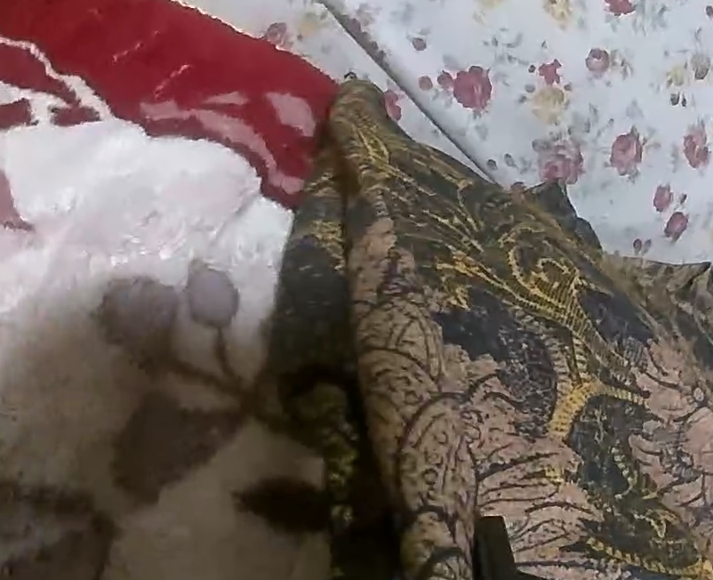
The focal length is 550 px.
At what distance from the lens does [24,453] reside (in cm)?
8.7

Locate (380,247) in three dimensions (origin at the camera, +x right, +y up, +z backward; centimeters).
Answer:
(0.6, 1.2, -15.0)

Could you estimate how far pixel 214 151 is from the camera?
179mm

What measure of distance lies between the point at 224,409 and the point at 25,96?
0.545 feet

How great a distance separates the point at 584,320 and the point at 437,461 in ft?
0.299

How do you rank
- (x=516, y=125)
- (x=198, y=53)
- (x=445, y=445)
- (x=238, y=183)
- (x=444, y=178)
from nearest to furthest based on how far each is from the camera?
(x=445, y=445) < (x=238, y=183) < (x=444, y=178) < (x=198, y=53) < (x=516, y=125)

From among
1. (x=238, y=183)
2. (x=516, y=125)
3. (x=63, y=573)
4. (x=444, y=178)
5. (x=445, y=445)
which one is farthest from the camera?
(x=516, y=125)

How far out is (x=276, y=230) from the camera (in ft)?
0.591

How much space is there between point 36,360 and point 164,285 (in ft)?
0.126

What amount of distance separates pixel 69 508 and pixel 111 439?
18 mm

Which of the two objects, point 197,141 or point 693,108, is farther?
point 693,108

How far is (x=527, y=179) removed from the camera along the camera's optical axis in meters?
0.327

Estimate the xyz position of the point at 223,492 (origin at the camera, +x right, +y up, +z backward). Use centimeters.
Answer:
(-3.0, -4.2, -11.0)

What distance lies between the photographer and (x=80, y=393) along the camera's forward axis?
102 mm

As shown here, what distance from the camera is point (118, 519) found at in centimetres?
9.5

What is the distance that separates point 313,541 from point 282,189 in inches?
5.05

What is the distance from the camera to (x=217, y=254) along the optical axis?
6.20 inches

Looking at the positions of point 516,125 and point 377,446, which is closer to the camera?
point 377,446

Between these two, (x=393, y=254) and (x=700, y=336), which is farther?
(x=700, y=336)

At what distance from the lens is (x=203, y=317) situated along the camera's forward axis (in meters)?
0.141

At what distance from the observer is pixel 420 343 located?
0.128 metres

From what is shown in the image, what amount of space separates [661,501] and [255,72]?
249 millimetres

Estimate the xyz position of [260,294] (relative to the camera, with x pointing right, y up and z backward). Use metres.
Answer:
(-0.027, -0.001, -0.157)
